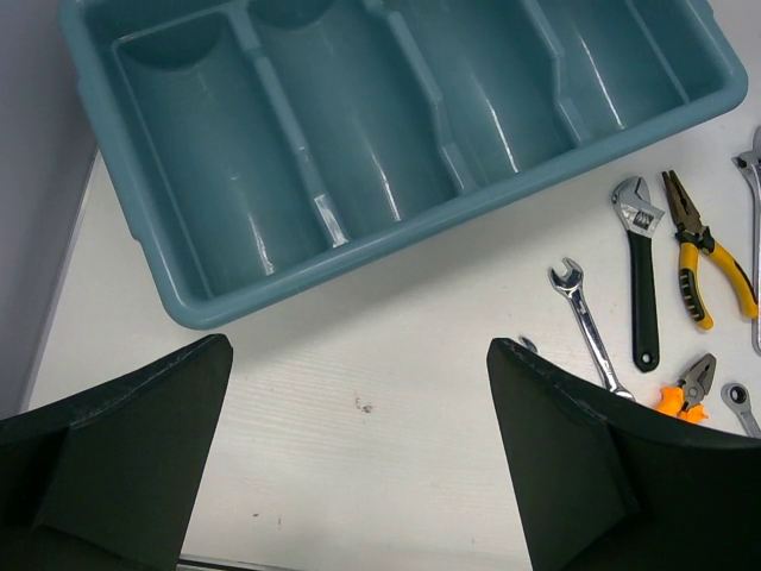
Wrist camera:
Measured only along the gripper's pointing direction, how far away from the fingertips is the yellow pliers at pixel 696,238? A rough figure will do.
24 cm.
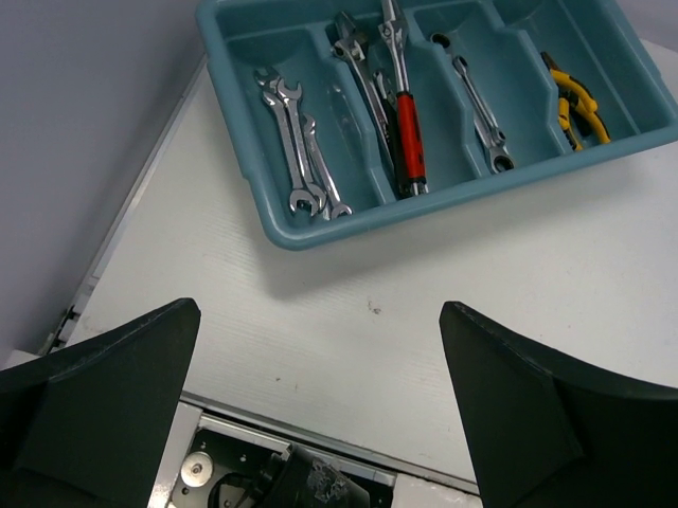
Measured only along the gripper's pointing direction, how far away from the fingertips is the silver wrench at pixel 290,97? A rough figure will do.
38 cm.
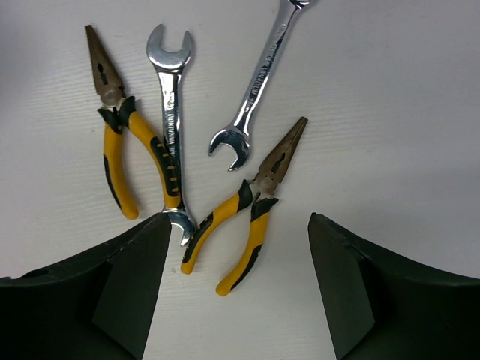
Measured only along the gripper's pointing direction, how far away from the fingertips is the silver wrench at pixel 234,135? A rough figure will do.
10 cm.
